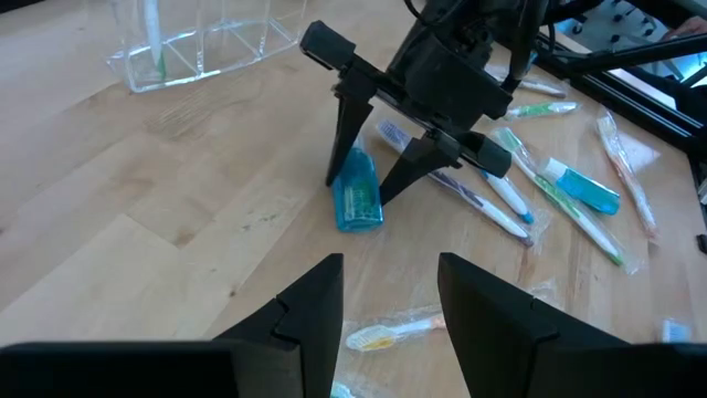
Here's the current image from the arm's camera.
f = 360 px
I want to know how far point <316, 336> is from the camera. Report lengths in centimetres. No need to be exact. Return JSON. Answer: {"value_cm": 7}
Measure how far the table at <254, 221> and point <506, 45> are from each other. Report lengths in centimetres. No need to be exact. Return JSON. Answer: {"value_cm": 49}
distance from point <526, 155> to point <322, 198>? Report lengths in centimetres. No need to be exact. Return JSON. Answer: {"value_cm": 25}
